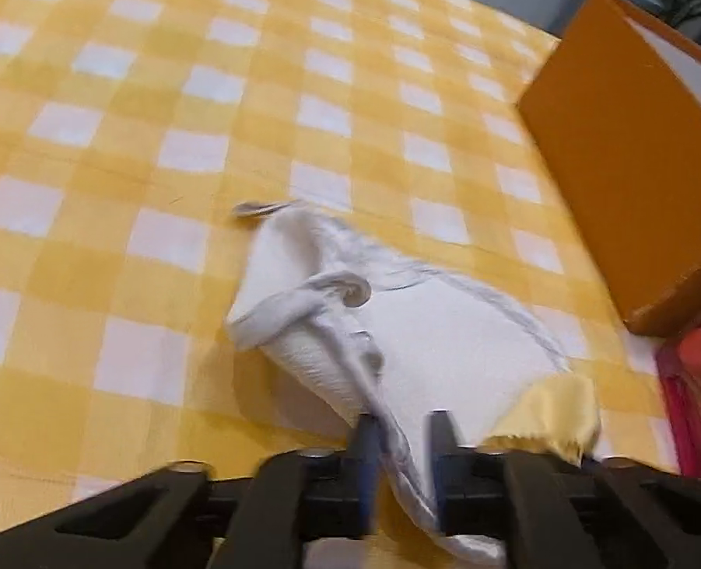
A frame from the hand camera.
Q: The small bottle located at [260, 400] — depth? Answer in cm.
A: I can't tell, because I don't see any small bottle.
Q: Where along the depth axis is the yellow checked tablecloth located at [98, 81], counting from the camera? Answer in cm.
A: Roughly 26.1cm.
